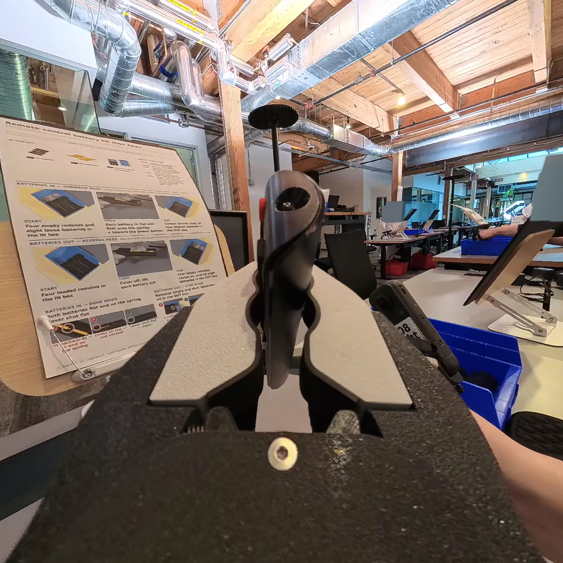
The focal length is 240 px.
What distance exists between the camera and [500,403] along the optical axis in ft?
1.13

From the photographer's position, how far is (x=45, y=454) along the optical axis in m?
0.37

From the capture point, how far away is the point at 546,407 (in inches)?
16.31

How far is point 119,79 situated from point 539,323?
3534 mm

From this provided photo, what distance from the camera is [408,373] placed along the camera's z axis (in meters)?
0.07

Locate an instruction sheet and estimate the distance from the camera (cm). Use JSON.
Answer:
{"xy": [104, 243], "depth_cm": 38.6}

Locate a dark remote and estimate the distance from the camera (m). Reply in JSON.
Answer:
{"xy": [289, 258], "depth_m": 0.084}

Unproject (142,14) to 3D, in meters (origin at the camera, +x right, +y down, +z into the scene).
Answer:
(-1.148, -2.200, 2.042)

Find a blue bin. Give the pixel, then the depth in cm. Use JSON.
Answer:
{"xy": [486, 362], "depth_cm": 46.4}

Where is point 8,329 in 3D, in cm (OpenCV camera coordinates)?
(-33.4, 5.8, 30.5)

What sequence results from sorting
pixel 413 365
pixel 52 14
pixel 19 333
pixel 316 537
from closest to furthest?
pixel 316 537, pixel 413 365, pixel 19 333, pixel 52 14

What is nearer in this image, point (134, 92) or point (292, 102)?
point (134, 92)

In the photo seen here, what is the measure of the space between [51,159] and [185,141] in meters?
4.14

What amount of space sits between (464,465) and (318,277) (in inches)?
3.06

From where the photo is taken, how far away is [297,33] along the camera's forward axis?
3.08m

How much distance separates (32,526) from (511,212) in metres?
6.28

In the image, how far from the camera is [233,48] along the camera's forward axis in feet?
8.49

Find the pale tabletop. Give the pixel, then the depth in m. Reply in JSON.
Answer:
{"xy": [546, 385], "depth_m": 0.473}

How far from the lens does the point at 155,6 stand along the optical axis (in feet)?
6.79

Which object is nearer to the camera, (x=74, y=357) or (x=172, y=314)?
(x=74, y=357)

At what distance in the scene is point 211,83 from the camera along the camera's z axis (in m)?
3.13
